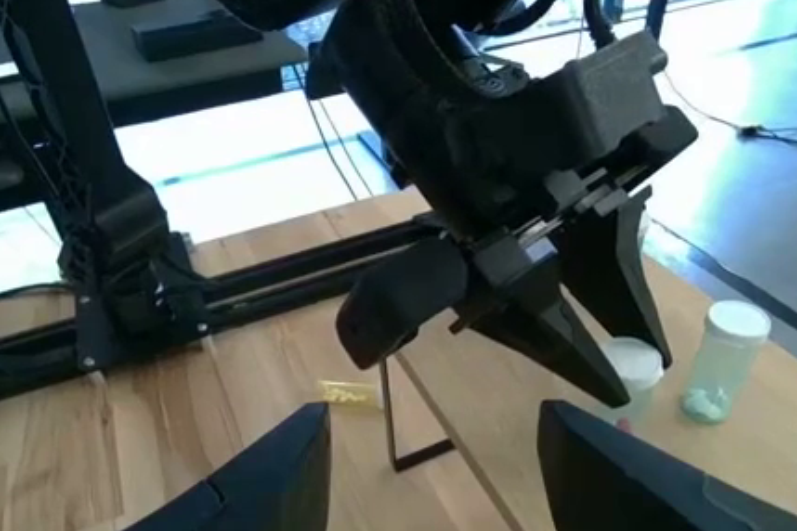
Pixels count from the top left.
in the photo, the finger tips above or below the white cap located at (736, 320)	Below.
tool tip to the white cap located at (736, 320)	22.4 cm.
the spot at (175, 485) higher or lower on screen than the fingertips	Lower.
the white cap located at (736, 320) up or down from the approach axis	Down.
